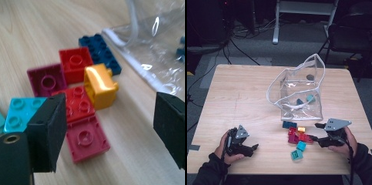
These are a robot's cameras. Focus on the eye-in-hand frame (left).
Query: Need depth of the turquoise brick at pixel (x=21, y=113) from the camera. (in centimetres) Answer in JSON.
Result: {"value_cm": 14.0}
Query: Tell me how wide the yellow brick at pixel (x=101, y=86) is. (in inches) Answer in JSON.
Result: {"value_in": 1.1}
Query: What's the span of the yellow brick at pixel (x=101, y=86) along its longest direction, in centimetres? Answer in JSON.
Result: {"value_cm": 4.2}
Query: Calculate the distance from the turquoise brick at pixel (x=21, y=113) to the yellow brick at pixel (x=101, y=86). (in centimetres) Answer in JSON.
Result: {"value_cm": 7.2}
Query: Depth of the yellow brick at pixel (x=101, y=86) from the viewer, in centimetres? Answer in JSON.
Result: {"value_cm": 14.7}
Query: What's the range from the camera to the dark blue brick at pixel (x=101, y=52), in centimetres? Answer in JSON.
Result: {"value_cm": 20.0}
